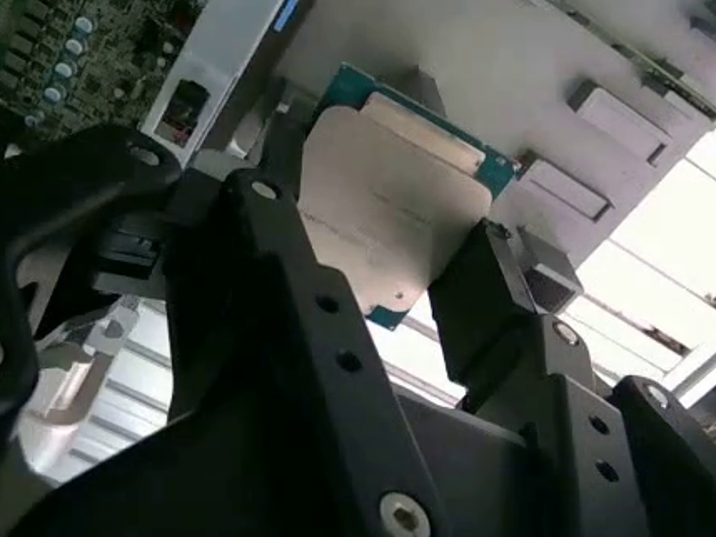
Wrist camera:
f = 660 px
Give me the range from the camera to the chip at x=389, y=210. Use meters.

0.143 metres

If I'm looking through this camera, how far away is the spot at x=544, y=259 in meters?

0.369 metres

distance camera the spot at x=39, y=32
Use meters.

0.316 metres

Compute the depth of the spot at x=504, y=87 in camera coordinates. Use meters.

0.346 metres

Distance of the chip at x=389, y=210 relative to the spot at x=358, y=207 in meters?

0.007 metres

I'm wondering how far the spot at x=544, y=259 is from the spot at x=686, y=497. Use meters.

0.277 metres

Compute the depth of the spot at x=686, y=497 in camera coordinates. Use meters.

0.100 metres

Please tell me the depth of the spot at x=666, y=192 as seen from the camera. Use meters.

0.388 metres

